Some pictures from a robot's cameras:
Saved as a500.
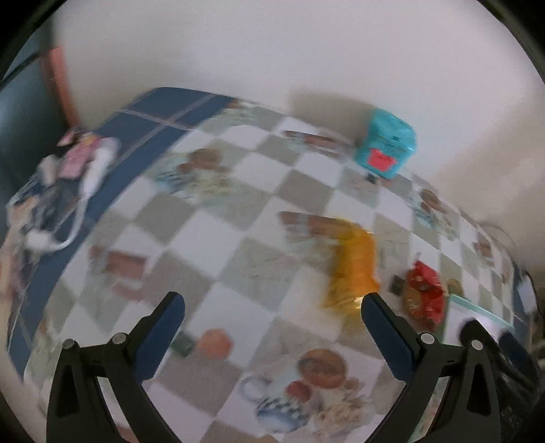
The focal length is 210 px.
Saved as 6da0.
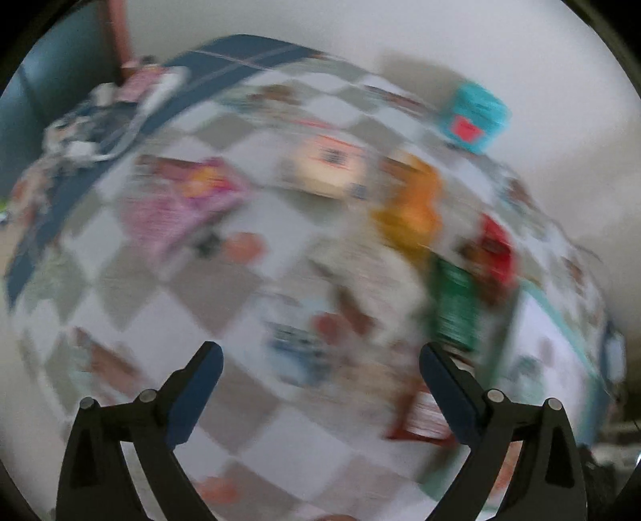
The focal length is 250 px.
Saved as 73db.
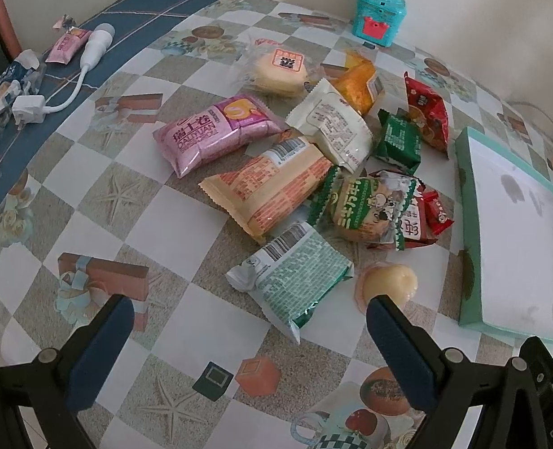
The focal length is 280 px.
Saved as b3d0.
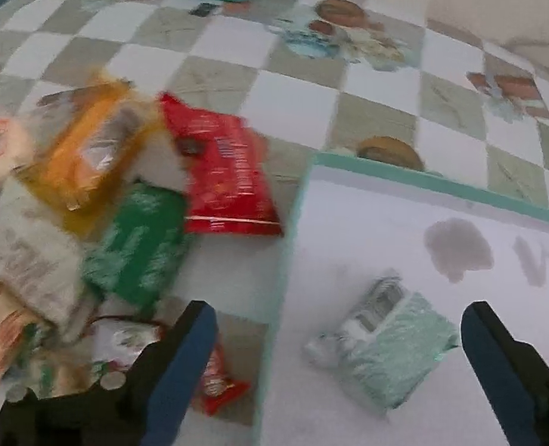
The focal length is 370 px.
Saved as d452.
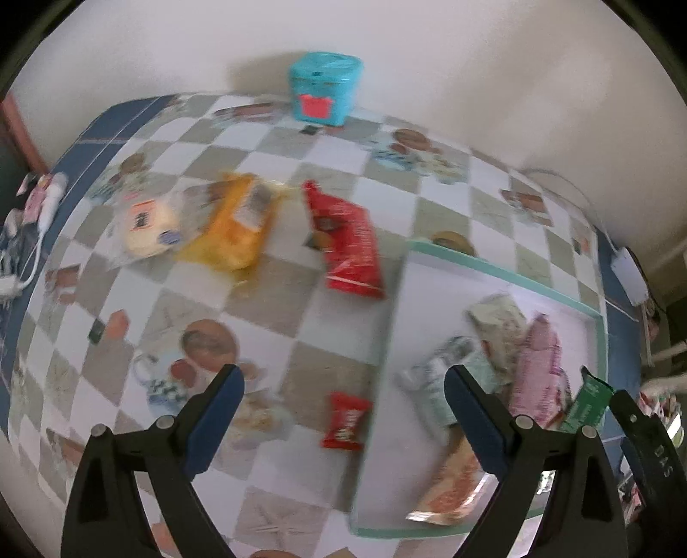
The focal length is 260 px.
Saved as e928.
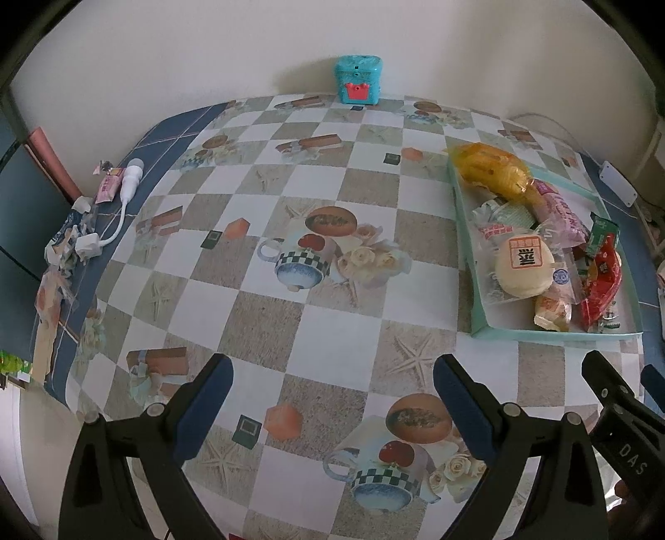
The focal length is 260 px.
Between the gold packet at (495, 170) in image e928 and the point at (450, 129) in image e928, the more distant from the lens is the point at (450, 129) in image e928.
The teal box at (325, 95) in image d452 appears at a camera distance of 25 cm.
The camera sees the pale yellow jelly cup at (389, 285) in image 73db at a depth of 18 cm.
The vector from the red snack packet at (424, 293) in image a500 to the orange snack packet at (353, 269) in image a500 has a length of 9 cm.
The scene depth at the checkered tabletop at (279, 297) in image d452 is 21 cm.
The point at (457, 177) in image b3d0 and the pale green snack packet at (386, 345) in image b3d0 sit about 15 cm from each other.
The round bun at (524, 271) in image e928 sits 16 cm from the camera.
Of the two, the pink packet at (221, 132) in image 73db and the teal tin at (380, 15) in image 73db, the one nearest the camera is the pink packet.
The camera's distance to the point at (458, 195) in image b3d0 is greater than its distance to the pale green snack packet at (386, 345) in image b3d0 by 5 cm.
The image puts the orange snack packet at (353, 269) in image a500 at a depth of 18 cm.
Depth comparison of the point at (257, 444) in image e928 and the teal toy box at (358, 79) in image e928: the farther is the teal toy box at (358, 79) in image e928.
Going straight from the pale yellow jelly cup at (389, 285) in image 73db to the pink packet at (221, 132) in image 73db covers 17 cm.
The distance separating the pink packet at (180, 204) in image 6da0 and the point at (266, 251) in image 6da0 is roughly 8 cm.
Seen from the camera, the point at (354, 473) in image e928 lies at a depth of 15 cm.
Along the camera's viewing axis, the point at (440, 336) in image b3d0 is 18 cm out.
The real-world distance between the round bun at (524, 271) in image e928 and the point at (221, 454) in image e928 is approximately 29 cm.
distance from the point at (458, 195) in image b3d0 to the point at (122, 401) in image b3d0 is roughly 23 cm
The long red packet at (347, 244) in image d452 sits 17 cm from the camera.
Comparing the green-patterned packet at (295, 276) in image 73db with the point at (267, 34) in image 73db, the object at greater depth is the point at (267, 34) in image 73db.
